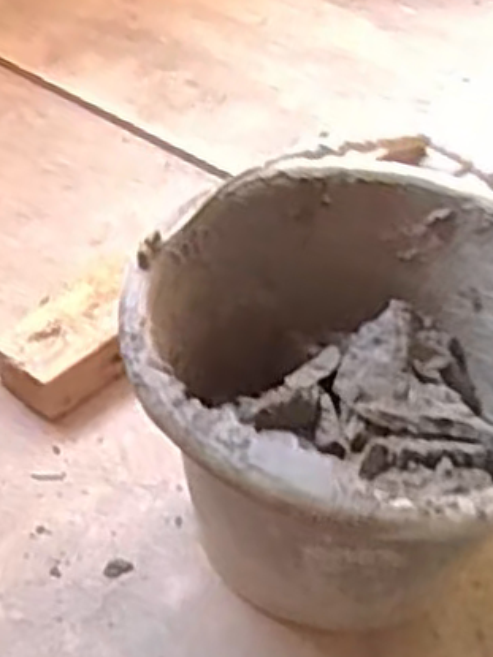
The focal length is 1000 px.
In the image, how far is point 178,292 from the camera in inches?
21.21

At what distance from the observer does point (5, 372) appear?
25.75 inches

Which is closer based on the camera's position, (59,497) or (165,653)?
(165,653)

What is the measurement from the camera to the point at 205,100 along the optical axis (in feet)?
3.075

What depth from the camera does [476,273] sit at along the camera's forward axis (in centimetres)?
57.8

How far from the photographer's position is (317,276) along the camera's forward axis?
24.29 inches

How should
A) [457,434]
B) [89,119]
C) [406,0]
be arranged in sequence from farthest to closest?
[406,0] > [89,119] > [457,434]

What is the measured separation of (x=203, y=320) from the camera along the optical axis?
1.872 ft

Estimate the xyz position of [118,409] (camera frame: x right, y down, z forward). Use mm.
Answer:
(-84, 53, 649)

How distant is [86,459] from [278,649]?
173 millimetres

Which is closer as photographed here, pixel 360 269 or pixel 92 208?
pixel 360 269

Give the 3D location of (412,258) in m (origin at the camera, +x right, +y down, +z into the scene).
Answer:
(0.096, -0.040, 0.594)

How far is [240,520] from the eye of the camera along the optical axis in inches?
18.88

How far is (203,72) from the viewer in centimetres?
97.1

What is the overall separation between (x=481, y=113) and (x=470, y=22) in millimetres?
189

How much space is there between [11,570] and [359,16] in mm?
747

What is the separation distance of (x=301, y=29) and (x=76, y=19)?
227 millimetres

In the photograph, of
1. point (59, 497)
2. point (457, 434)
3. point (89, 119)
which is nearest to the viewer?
point (457, 434)

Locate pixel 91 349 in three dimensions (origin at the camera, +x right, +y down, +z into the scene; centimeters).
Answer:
(-10.0, 1.4, 64.1)

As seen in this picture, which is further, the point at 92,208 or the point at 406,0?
the point at 406,0

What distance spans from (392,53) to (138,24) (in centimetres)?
25.5

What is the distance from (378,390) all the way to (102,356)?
0.200 meters

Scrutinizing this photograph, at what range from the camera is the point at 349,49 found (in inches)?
40.26
